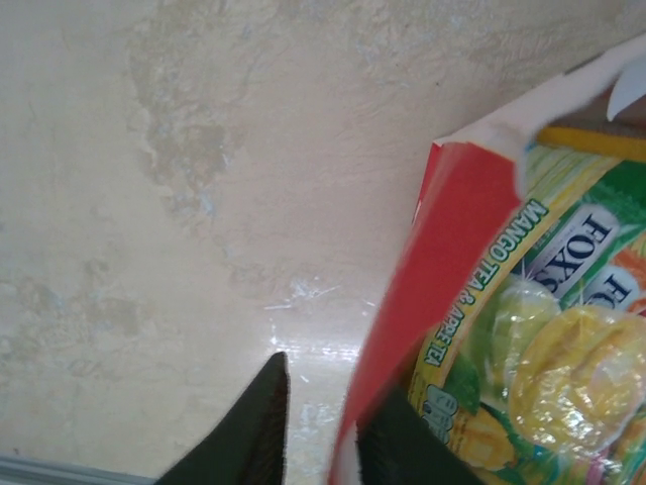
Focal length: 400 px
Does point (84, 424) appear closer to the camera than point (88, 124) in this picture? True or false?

false

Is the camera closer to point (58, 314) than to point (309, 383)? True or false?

false

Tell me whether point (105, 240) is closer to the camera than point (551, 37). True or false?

false

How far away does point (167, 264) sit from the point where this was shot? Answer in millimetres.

370

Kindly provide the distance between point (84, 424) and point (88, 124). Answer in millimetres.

342

